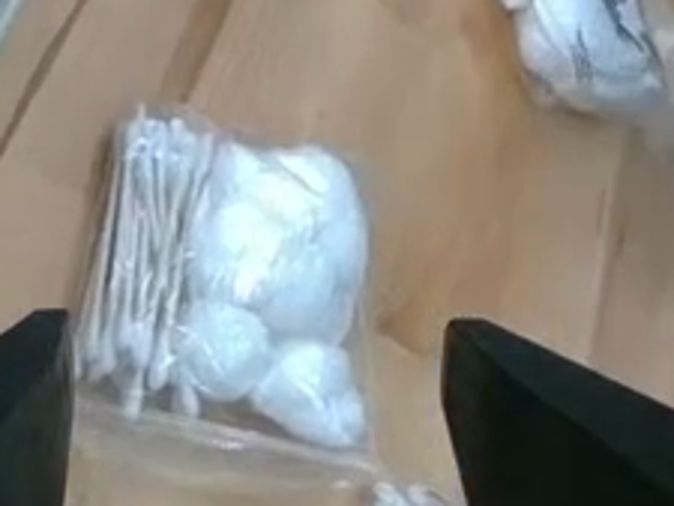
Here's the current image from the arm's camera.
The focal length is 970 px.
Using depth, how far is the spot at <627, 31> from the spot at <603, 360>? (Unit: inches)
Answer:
5.3 in.
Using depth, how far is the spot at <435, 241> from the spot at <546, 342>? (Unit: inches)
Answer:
2.2 in.
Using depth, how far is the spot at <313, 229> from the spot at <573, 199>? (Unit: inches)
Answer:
6.0 in.
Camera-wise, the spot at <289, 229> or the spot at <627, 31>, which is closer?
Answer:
The spot at <289, 229>.
